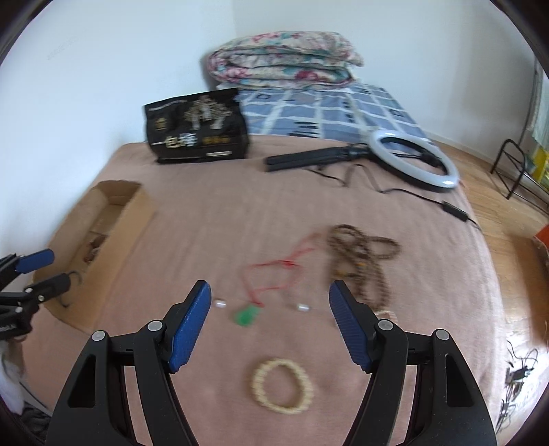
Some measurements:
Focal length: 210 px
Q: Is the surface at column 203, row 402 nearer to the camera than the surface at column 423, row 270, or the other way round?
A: The surface at column 203, row 402
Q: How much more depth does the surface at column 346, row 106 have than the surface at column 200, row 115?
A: Around 320 mm
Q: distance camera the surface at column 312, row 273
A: Around 248 mm
